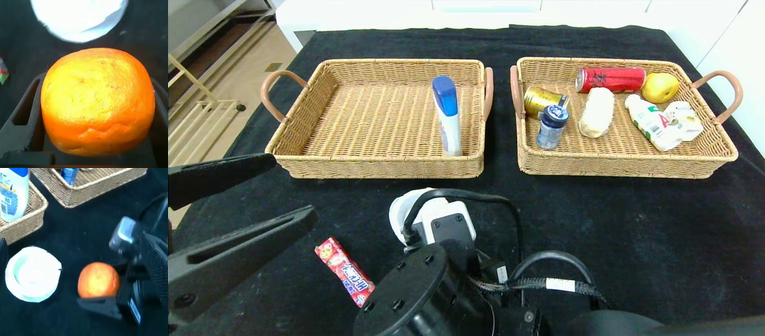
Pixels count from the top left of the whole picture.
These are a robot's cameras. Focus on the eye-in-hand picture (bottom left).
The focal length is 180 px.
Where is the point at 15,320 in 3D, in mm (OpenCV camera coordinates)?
(-119, 120, 301)

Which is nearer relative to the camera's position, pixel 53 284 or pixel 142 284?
pixel 142 284

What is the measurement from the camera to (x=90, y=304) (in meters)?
0.28

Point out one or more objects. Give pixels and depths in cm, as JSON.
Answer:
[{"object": "white lid", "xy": [32, 272], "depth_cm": 33.5}]

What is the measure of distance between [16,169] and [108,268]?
22.1 cm

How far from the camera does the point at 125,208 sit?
1.782ft

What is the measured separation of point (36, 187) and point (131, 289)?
376 millimetres

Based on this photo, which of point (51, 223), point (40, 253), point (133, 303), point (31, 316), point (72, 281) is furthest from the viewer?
point (51, 223)

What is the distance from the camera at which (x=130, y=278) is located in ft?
0.83

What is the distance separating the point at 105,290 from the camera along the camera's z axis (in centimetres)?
27.7

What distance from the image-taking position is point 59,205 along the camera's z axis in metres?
0.47

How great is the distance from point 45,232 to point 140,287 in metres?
0.25

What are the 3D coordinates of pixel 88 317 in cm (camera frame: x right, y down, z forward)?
(0.7, 12.4, 34.6)

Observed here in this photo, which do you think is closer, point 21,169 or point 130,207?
point 21,169

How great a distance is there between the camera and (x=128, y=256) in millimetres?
222

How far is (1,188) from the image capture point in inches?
12.10

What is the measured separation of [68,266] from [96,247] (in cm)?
9.0

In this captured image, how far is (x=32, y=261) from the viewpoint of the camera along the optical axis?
344 millimetres
